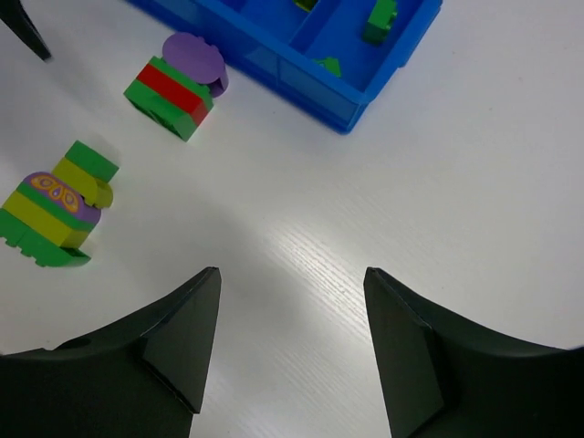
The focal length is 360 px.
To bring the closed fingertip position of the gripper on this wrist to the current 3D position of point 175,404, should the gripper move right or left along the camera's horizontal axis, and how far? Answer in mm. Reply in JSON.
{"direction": "left", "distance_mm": 28}

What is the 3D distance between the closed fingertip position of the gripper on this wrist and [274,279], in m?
0.20

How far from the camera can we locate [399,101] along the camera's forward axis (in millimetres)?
376

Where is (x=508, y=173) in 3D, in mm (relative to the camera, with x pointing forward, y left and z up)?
(372, -219, 52)

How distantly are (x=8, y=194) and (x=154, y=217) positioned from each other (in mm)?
142

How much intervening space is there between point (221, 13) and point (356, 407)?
36.6 cm

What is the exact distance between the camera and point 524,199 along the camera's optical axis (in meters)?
0.37

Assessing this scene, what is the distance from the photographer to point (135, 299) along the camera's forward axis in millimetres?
337

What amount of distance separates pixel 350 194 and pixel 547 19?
0.983 feet

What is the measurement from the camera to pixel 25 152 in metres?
0.35

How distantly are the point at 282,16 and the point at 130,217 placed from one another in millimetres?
259

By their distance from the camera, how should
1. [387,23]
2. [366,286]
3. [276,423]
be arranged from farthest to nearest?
[387,23], [276,423], [366,286]

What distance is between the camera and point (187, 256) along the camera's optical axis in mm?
345

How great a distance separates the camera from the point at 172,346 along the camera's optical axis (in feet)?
0.29

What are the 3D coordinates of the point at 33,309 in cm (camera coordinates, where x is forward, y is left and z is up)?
(33.2, 24.8, -8.1)

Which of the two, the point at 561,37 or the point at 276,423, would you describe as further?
the point at 561,37

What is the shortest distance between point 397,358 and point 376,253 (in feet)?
0.84

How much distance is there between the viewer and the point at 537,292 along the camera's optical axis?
358mm

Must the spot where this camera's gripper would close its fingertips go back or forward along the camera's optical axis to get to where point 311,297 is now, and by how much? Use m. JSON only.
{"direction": "forward", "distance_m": 0.197}

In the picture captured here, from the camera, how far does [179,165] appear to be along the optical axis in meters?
0.35

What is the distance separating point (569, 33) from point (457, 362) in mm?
484

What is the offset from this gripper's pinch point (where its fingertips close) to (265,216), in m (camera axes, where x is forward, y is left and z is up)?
(0.205, 0.029, 0.028)

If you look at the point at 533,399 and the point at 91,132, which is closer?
the point at 533,399

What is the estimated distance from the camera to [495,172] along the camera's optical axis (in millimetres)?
371

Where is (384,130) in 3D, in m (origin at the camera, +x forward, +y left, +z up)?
(0.371, -0.089, 0.097)

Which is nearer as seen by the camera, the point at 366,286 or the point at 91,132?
the point at 366,286

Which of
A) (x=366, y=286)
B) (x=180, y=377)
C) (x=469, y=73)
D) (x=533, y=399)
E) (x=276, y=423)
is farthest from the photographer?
(x=469, y=73)
